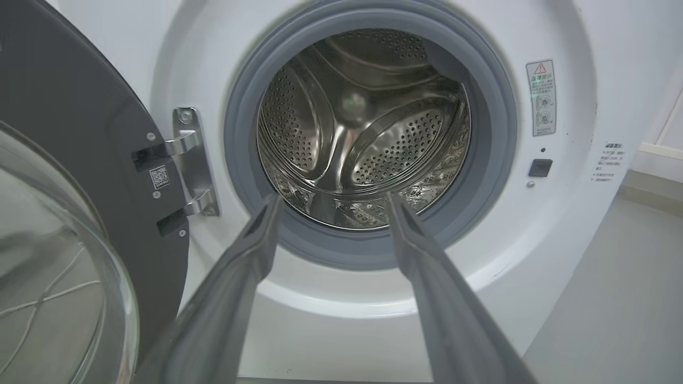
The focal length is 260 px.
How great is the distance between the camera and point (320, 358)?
0.47m

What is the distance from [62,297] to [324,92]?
567mm

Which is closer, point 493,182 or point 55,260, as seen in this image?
point 55,260

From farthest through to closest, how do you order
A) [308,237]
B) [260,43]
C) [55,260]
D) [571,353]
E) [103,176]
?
1. [571,353]
2. [308,237]
3. [260,43]
4. [103,176]
5. [55,260]

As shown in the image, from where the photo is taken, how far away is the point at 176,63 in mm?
266

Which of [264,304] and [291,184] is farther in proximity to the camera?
[291,184]

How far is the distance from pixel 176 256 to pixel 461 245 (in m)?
0.36

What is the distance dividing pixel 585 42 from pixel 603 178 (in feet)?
0.52

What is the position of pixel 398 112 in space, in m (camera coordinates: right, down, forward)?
(0.149, -0.184, 0.666)

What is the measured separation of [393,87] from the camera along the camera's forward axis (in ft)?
2.08

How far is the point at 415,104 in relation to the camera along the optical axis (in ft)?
2.16

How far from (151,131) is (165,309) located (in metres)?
0.19

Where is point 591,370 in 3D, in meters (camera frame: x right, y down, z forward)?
(0.549, 0.405, 0.535)

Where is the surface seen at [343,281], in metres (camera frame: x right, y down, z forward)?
(0.005, 0.147, 0.404)

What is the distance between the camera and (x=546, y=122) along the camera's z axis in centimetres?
28.5

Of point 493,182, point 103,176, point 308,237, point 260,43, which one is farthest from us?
point 308,237

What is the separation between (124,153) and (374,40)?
0.53 m

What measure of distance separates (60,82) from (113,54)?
0.10 meters

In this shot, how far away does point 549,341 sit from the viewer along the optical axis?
1.972 ft

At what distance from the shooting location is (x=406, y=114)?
668 millimetres

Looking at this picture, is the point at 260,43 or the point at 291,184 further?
the point at 291,184

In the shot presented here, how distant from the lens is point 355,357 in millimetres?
467

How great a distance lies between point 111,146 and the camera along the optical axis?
8.45 inches
